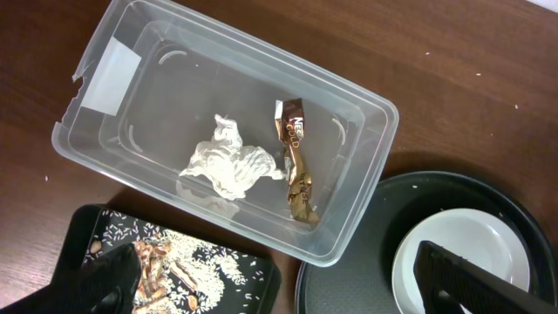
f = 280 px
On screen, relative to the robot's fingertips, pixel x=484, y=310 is lower.
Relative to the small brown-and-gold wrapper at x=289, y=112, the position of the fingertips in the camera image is lower.
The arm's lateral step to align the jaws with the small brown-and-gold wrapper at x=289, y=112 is 0.012 m right.
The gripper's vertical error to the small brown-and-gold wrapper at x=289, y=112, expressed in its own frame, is 0.031 m down.
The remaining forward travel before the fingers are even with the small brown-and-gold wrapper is 0.264 m.
